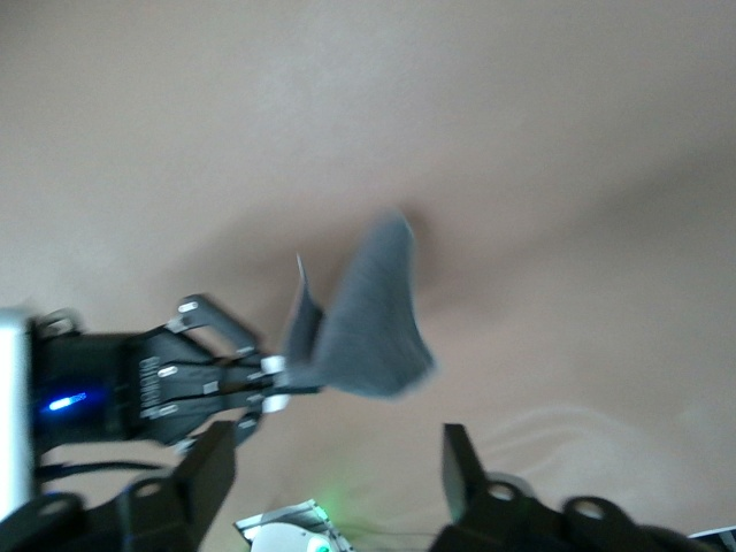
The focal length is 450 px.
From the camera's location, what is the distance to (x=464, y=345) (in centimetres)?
60.7

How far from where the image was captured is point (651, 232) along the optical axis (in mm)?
508

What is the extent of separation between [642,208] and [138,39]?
622mm

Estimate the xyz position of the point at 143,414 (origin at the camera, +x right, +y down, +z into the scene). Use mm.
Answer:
(-139, 83, 269)

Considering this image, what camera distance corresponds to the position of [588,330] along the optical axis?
1.858ft

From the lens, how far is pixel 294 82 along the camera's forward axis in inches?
20.29

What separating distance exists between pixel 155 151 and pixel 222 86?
13.1cm

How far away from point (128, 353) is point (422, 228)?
14.59 inches

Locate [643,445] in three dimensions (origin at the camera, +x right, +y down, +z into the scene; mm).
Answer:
(380, 234, 615)

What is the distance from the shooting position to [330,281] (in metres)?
0.607

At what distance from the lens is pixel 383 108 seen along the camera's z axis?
510mm

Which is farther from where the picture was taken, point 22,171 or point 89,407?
point 22,171

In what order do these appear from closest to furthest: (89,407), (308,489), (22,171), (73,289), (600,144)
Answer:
1. (89,407)
2. (600,144)
3. (22,171)
4. (73,289)
5. (308,489)

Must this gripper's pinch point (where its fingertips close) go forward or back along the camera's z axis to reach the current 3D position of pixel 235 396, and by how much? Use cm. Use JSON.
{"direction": "forward", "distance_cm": 12.6}

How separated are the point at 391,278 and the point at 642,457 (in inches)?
19.01

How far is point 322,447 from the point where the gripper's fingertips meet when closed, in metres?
0.606

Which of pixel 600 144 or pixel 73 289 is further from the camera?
pixel 73 289

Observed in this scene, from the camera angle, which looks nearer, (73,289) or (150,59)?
(150,59)

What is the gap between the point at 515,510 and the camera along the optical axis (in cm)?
10.3

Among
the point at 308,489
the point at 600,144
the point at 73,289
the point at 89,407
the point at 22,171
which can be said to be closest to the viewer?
the point at 89,407

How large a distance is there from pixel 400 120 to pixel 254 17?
0.200 m

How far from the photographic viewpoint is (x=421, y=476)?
0.709m

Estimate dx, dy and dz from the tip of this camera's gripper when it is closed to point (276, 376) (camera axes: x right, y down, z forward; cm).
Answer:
(-5.3, 0.8, 13.9)

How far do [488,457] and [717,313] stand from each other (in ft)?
1.181

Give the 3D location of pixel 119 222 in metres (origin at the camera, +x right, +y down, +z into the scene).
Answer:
(-0.361, -0.079, 0.634)

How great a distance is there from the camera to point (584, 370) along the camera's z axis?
1.932 ft

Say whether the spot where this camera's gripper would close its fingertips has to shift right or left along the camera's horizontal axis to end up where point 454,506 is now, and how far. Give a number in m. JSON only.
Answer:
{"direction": "right", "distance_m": 0.035}
